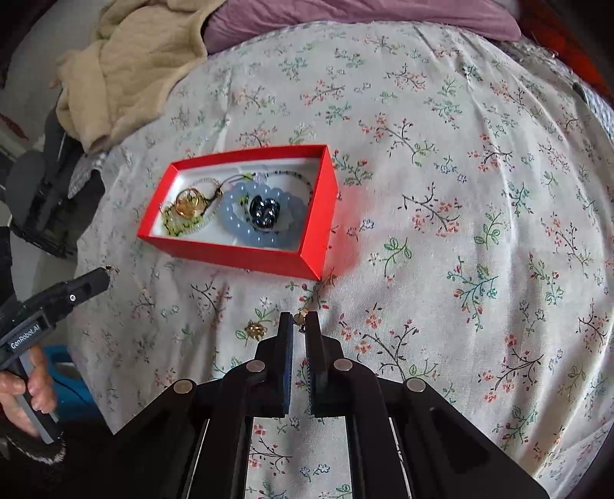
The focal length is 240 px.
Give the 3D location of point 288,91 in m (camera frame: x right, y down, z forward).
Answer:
(-0.017, -0.234, 0.268)

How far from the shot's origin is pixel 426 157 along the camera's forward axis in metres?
0.186

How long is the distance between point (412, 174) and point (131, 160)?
578mm

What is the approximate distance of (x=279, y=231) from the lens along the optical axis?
169 mm

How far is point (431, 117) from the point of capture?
192mm

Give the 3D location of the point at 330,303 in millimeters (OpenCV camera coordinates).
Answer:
(23, 33, 173)

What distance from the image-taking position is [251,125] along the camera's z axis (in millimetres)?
274

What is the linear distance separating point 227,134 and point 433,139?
25.8cm

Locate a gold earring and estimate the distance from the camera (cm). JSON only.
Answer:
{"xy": [255, 329], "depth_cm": 19.0}

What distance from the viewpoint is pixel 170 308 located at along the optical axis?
223 mm

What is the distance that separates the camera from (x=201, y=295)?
0.212m

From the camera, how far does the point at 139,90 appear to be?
1.370 ft

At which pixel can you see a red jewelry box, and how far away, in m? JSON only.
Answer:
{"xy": [245, 251], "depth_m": 0.157}

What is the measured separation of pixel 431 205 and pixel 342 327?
125 millimetres

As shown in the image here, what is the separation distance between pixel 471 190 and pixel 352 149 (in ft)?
0.403

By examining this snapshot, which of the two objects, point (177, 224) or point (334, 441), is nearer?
point (334, 441)

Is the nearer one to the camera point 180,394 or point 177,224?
point 180,394

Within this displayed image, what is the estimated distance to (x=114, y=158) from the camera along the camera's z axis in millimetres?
474

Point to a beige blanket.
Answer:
[127,65]

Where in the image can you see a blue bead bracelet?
(265, 230)

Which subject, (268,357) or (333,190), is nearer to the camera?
(268,357)
